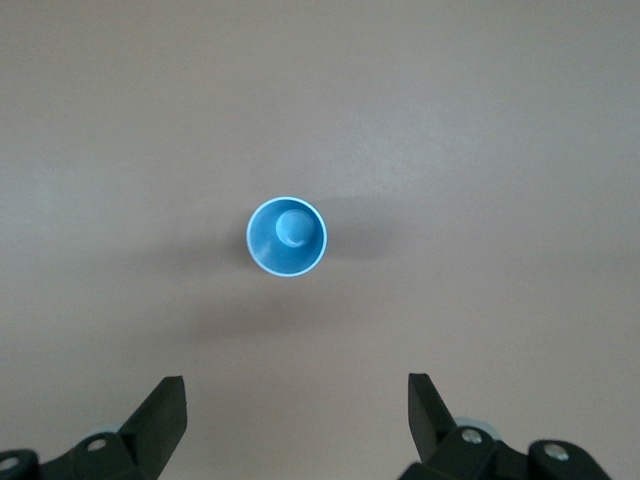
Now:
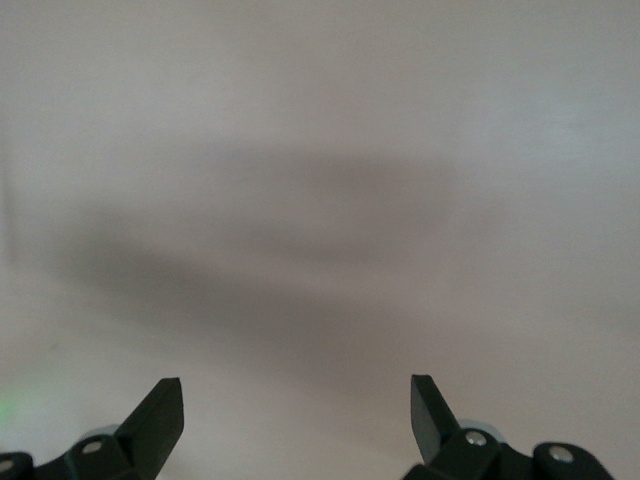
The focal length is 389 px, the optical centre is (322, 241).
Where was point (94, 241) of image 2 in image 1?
out of view
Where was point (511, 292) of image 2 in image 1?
[243, 282]
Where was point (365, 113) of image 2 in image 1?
[84, 169]
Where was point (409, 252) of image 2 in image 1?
[156, 274]
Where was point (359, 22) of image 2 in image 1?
[57, 99]
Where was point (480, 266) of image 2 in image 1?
[213, 268]
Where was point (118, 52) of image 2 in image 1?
out of view
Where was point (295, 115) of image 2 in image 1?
[25, 184]
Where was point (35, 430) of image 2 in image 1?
out of view
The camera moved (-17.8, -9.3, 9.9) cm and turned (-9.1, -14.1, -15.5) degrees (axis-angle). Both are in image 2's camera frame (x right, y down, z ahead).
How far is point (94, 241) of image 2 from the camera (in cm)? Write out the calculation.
Same point in image 1: out of view, so can't triangulate
Depth ≈ 57.2 cm
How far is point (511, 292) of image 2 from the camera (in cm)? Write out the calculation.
Same point in image 1: (243, 282)
Lens distortion: small
Corrected for the turn = (243, 282) rotated by (9.1, 14.1, 15.5) degrees = (339, 211)
Disparity in x = 339 − 511 = -172 px
Pixels from centre = 339 − 322 = 17 px
Depth = (focal length × move right − pixels from centre × move ahead) ÷ disparity = (389 × (-17.8) − 17 × 9.9) ÷ (-172) = (-6924.2 − 168.3) ÷ (-172) = -7092.5 ÷ (-172) = 41.2 cm
